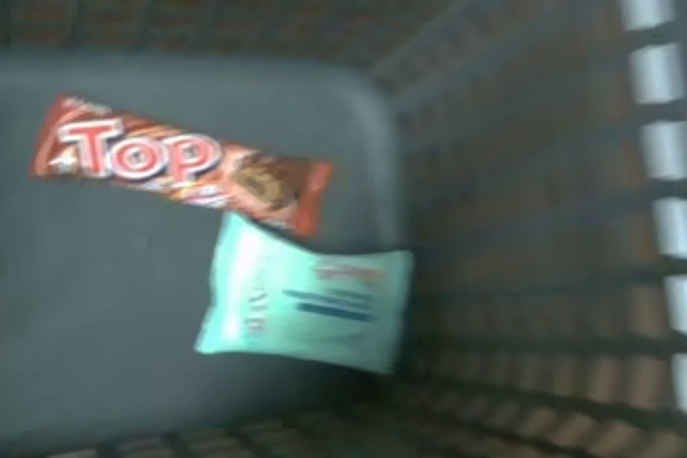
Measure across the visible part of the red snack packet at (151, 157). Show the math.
True span ≈ 17.6 cm
Endpoints: (41, 133), (321, 195)
Span in pixels = √((321 − 41)² + (195 − 133)²) = 287 px
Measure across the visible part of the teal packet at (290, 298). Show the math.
True span ≈ 12.7 cm
Endpoints: (213, 282), (402, 321)
Span in pixels = √((402 − 213)² + (321 − 282)²) = 193 px
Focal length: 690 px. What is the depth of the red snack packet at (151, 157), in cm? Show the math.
Depth = focal length × true span ÷ span in pixels = 690 × 17.6 ÷ 287 = 42.3 cm
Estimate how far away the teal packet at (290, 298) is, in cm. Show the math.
Depth = focal length × true span ÷ span in pixels = 690 × 12.7 ÷ 193 = 45.4 cm
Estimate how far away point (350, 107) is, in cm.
47.7
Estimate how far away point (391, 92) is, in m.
0.468
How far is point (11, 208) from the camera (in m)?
0.390
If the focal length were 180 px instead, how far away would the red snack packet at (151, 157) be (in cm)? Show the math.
Depth = focal length × true span ÷ span in pixels = 180 × 17.6 ÷ 287 = 11.0 cm
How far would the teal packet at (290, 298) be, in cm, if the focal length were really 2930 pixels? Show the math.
Depth = focal length × true span ÷ span in pixels = 2930 × 12.7 ÷ 193 = 192.8 cm
